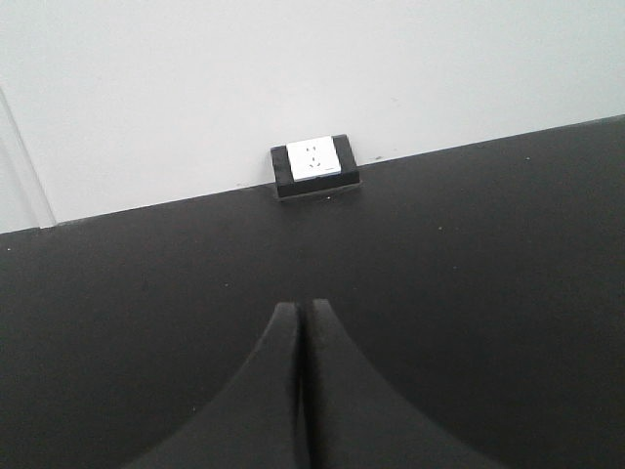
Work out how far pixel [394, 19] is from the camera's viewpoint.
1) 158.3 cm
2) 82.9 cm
2
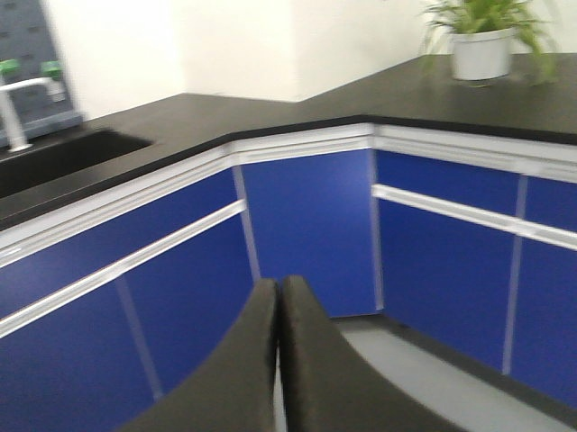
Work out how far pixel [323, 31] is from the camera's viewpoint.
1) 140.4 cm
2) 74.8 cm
1
